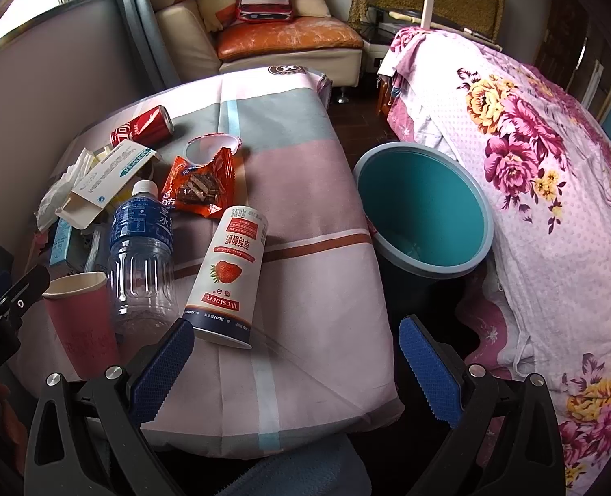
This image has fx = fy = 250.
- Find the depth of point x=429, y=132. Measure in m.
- 0.531 m
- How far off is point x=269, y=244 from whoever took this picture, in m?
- 0.232 m
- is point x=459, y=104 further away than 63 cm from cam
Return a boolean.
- False
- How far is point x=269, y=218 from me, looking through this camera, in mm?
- 246 mm
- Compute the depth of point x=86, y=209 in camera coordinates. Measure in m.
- 0.190 m
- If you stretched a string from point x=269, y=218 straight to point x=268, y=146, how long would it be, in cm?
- 11.1 cm
